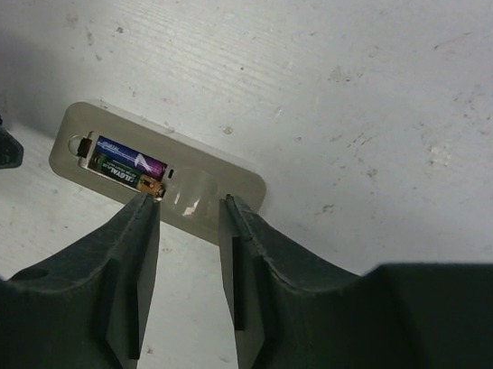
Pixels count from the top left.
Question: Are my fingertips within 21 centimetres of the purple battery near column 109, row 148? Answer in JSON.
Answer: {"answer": true}

